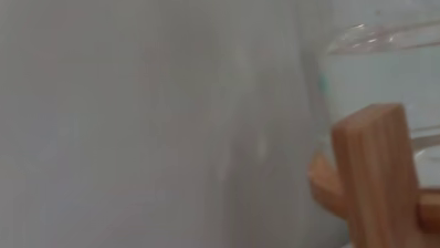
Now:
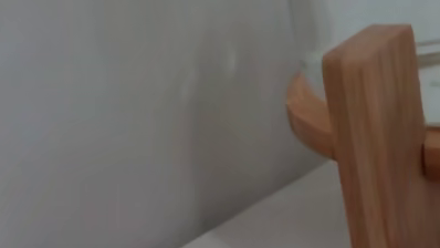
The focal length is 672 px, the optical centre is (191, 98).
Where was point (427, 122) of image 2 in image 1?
[421, 185]
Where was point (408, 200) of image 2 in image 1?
out of view
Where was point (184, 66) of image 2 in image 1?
[220, 149]
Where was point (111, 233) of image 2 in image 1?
out of view
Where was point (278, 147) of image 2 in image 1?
[306, 227]
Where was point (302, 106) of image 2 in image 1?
[321, 176]
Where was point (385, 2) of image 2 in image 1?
[384, 88]
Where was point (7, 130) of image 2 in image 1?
[69, 198]
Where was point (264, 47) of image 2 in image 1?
[292, 134]
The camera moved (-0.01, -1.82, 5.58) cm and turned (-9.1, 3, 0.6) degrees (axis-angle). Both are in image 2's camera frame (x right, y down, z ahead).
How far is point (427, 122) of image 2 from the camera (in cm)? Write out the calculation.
Same point in image 1: (421, 185)
Lens distortion: small
Without the rotation = (421, 185) rotated by (9.1, -3, -0.6) degrees = (381, 75)
Shift in y = 75 - 122 = -47 px
Pixels from centre = 75 - 98 = -23 px
Depth = (focal length · move down - pixels from centre · move ahead) / shift = (672 · (-1.82) - (-23) · 5.58) / (-47) = (-1223.04 - (-128.34)) / (-47) = -1094.7 / (-47) = 23.3 cm
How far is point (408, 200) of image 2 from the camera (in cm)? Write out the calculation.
Same point in image 1: out of view, so can't triangulate
Depth ≈ 22.2 cm
